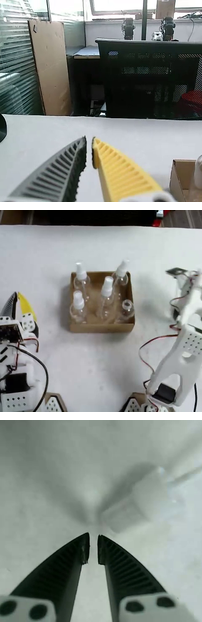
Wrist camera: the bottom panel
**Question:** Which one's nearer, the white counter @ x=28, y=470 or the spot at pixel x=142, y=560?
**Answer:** white counter @ x=28, y=470

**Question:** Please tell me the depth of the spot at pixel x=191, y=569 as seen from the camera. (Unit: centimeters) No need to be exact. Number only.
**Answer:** 18

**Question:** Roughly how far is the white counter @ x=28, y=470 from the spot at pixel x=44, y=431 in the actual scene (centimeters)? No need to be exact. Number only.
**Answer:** 3

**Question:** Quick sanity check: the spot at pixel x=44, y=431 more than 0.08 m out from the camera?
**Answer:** yes

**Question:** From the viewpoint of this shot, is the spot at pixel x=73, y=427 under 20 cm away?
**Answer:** yes

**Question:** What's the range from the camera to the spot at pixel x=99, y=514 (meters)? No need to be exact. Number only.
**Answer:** 0.16

